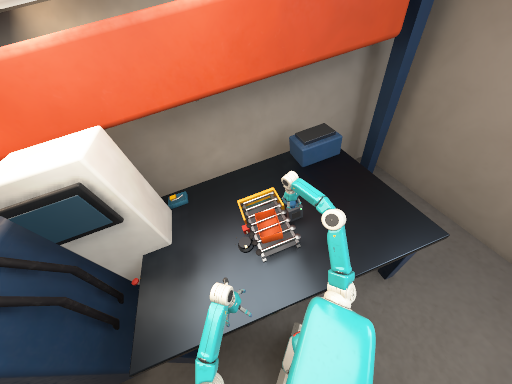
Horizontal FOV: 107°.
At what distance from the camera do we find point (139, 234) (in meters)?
1.378

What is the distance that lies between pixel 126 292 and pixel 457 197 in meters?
3.468

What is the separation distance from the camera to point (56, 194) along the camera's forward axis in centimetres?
94.7

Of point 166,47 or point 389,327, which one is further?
point 389,327

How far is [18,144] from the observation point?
117.2cm

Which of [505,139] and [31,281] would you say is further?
[505,139]

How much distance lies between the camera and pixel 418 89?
1970 mm

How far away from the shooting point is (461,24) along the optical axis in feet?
4.944

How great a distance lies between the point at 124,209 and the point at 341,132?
263.1 cm

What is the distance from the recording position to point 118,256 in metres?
1.461

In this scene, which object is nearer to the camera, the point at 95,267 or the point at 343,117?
the point at 95,267

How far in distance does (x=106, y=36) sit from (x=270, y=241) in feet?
4.994

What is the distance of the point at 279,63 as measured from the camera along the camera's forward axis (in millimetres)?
1334

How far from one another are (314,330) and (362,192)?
1.206 m

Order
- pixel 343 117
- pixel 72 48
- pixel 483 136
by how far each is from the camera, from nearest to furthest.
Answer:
pixel 72 48, pixel 483 136, pixel 343 117

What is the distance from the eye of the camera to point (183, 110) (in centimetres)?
179.7

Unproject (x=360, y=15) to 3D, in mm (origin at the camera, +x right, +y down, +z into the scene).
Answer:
(720, -1215, 1296)

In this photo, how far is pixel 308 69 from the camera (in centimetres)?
191.0

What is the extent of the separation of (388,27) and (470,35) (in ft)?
2.306

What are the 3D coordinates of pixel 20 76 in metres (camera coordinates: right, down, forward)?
(-1.236, -0.606, 0.988)

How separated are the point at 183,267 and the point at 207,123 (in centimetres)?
138.4

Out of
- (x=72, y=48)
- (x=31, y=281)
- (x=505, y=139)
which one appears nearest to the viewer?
(x=72, y=48)

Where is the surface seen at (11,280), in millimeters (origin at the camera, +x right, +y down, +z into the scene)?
(-1325, 479, 1020)
